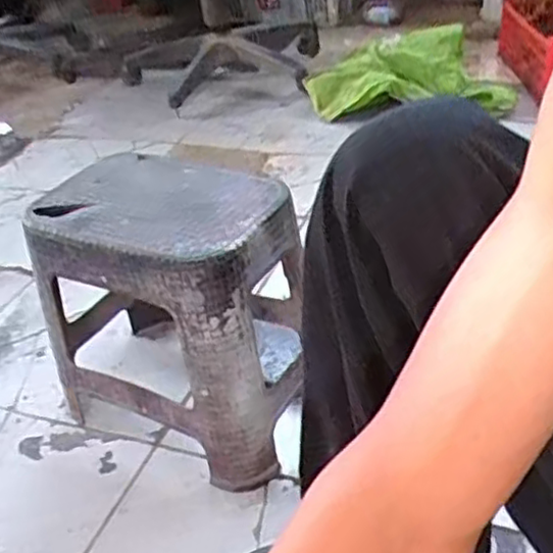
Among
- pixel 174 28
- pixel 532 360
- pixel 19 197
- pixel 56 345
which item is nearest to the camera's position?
pixel 532 360

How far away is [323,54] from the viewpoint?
2.099 meters

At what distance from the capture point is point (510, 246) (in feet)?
0.969

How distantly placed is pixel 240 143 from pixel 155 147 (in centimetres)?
23.0

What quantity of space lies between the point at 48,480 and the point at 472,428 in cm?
71.9

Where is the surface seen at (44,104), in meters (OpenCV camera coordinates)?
(-0.577, -0.427, 1.823)

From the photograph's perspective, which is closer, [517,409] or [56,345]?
[517,409]

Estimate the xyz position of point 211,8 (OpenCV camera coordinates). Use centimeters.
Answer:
(-18.0, -74.2, 203.5)

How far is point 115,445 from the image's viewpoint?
916 millimetres

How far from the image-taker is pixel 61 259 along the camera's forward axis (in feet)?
2.571

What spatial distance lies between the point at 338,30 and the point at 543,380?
207.4cm

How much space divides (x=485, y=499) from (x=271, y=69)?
1.716 m

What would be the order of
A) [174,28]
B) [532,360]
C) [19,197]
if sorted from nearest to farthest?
[532,360], [19,197], [174,28]

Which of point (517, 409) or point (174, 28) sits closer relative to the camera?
point (517, 409)

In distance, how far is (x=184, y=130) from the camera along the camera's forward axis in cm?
168.9

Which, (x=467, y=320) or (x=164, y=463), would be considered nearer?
(x=467, y=320)

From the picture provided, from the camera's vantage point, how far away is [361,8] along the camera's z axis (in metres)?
2.258

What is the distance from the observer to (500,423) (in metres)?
0.282

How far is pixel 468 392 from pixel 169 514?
617mm

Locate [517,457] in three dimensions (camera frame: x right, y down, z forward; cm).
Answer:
(9.5, 7.2, 28.6)

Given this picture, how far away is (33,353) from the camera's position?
1.083m

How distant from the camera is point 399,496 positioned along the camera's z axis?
295 millimetres

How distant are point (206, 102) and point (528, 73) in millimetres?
766
